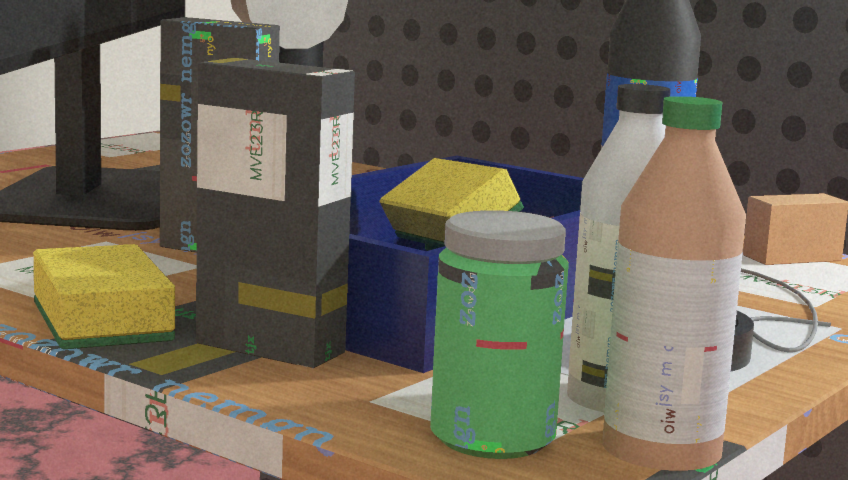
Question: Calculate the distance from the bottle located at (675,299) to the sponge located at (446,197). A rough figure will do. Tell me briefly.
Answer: Close to 325mm.

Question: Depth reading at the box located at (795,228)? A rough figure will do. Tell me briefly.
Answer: Estimated at 1208mm.

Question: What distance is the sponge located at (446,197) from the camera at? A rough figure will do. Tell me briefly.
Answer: 1033mm.

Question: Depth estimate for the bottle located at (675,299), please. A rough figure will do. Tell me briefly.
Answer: Maybe 735mm.

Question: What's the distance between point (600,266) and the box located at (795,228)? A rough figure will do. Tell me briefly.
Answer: The distance is about 442mm.

